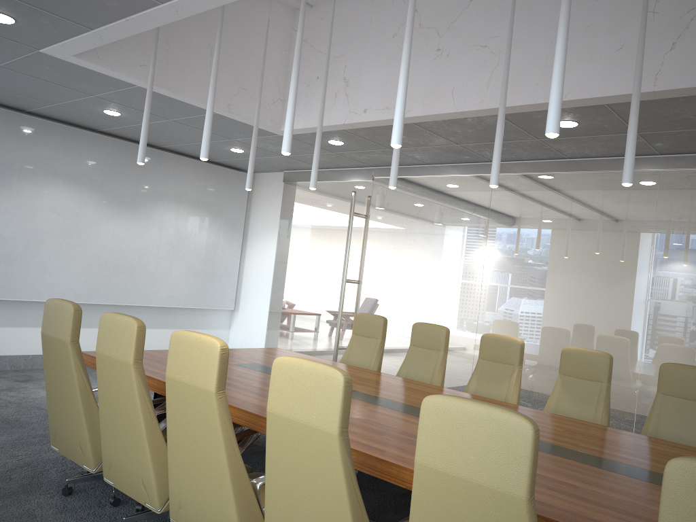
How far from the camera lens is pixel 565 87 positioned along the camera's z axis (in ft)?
16.9

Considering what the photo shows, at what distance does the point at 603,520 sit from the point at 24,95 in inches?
294

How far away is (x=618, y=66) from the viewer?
4875 mm

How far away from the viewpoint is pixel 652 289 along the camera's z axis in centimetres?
654

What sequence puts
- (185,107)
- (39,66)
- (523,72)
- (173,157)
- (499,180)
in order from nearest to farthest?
(523,72) → (39,66) → (185,107) → (499,180) → (173,157)

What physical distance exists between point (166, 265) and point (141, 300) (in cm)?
69

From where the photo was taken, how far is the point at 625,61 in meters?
4.84

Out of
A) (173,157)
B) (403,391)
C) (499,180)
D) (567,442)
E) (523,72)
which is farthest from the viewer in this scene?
(173,157)

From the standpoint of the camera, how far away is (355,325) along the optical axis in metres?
6.88

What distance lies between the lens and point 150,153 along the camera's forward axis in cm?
941

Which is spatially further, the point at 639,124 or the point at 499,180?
the point at 499,180

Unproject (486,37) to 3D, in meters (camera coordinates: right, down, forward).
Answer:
(1.31, -2.10, 5.68)

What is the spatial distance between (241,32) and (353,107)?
1572 millimetres

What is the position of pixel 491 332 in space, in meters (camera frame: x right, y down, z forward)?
(1.84, 0.92, 7.71)

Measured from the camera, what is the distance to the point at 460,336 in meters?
8.00

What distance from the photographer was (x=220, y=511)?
3.09 metres

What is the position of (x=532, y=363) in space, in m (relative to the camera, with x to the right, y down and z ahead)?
(2.24, 1.25, 7.32)

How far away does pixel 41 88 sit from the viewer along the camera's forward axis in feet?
22.3

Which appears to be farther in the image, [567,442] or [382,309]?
[382,309]

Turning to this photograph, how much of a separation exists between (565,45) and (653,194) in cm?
419

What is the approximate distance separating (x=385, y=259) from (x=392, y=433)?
18.0 feet

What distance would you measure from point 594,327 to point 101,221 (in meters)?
6.88

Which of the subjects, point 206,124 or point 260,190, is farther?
point 260,190
